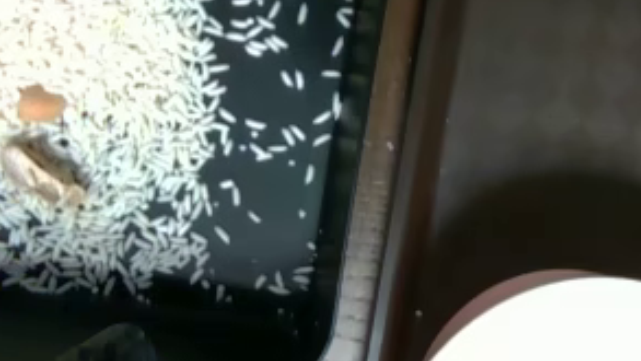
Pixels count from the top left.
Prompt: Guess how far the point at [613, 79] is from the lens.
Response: 233 mm

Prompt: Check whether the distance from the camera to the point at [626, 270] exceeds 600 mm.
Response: no

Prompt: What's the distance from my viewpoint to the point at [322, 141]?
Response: 243 mm

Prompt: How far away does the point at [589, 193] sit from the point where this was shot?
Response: 240 mm

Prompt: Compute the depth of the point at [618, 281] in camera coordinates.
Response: 199 mm

